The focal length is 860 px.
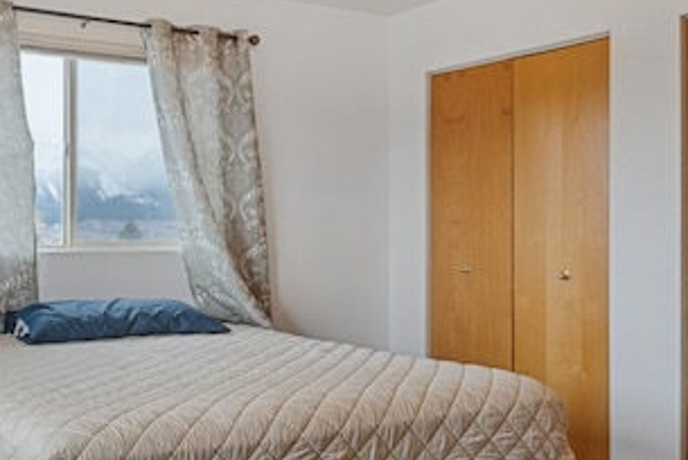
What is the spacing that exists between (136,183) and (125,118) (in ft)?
1.07

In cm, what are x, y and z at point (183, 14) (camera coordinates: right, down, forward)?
(-80, -107, 424)

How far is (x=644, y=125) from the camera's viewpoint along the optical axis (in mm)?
3814

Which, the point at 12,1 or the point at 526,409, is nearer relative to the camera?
the point at 526,409

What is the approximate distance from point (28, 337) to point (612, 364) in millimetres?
2481

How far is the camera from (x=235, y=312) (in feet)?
13.6

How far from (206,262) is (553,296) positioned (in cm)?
164

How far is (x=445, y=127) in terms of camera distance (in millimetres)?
4777

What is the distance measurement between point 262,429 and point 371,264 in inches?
114

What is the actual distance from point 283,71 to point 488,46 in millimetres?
1057

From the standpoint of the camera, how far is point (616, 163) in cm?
391

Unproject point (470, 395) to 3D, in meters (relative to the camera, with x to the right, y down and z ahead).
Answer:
(0.36, 0.48, 2.57)

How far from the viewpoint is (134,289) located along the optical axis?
4.07 m

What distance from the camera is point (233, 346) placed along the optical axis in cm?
328

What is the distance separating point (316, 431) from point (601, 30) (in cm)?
254

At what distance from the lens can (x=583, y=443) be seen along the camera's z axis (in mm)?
4072

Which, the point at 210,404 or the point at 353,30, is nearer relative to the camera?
the point at 210,404

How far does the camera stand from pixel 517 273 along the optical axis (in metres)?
4.38

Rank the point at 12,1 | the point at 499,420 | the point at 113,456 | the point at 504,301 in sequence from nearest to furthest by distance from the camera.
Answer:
the point at 113,456, the point at 499,420, the point at 12,1, the point at 504,301

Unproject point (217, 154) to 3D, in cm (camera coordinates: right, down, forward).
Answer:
(-63, -38, 424)

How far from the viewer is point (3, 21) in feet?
11.7

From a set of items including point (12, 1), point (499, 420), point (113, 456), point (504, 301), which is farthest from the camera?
point (504, 301)

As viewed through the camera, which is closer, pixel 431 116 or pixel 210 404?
pixel 210 404
